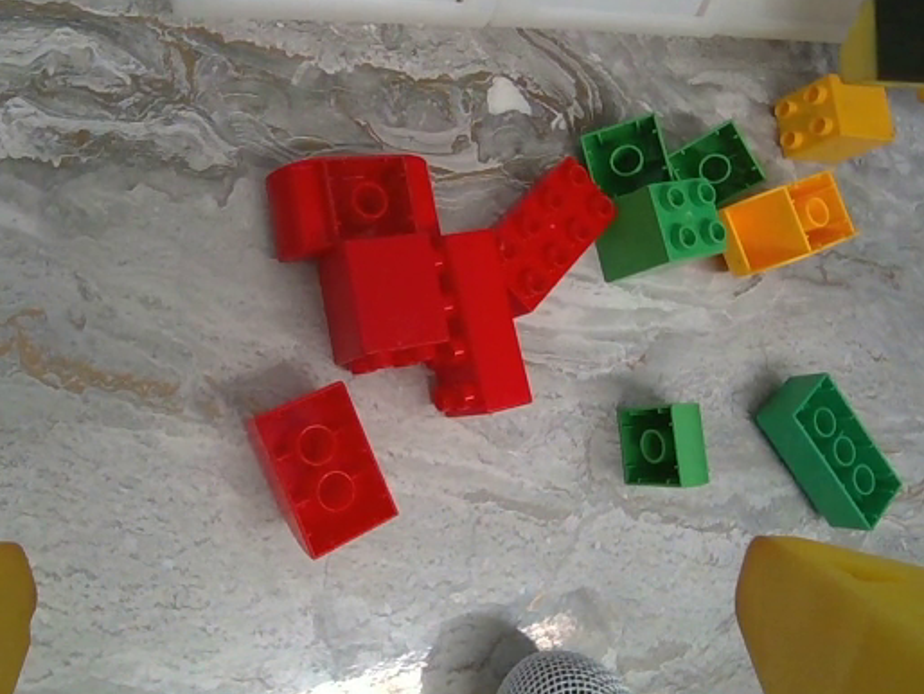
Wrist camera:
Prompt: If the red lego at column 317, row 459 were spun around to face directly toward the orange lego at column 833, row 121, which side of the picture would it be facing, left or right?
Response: right

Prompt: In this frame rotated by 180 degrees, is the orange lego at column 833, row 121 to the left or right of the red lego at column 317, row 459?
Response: left

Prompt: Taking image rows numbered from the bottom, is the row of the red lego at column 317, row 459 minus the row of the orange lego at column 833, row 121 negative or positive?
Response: negative

